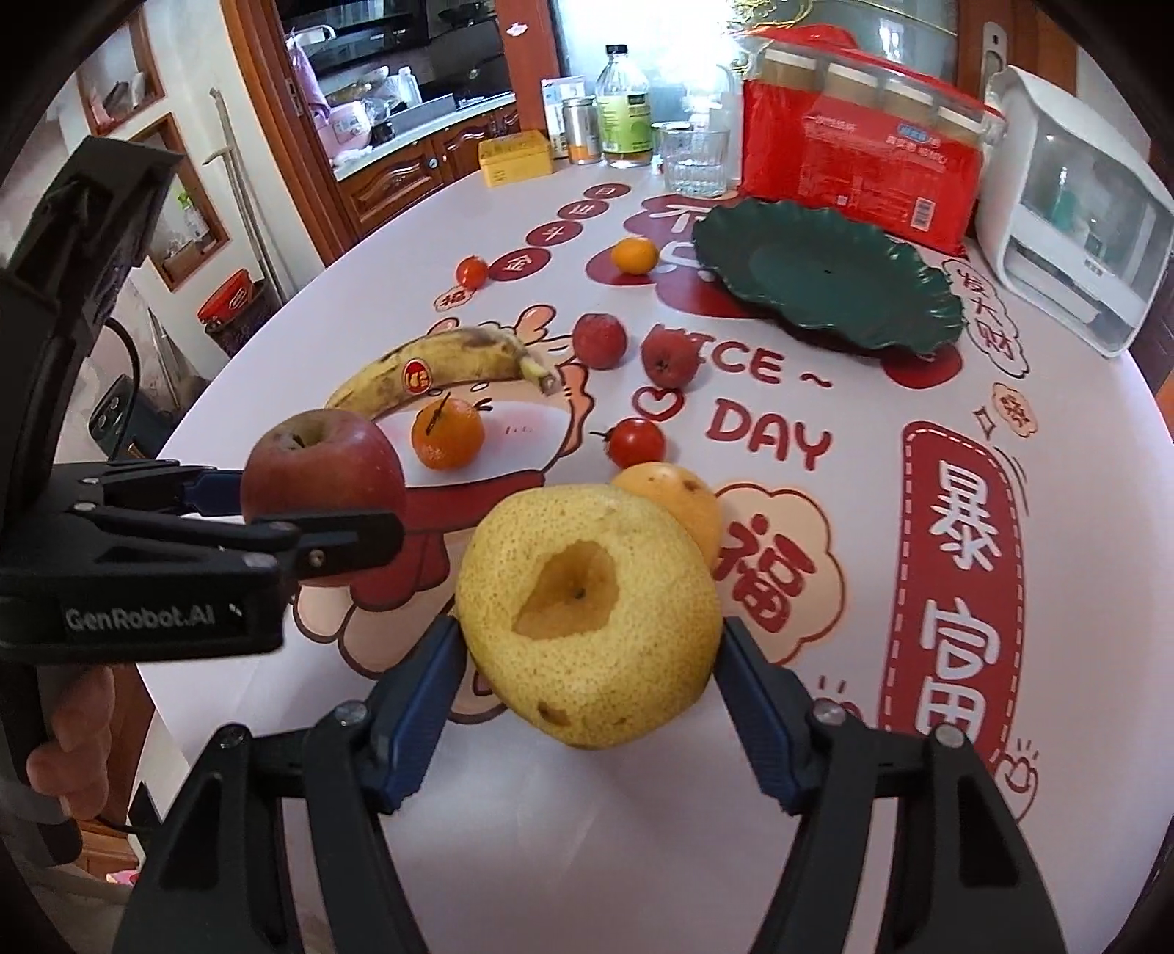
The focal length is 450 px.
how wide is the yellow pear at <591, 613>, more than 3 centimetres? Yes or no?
yes
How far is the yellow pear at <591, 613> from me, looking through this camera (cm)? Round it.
approx. 9 centimetres
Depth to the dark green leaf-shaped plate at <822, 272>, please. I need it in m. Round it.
approx. 0.30 metres
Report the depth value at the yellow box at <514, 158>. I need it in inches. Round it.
approx. 19 inches
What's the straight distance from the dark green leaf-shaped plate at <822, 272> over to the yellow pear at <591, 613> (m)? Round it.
approx. 0.36 metres
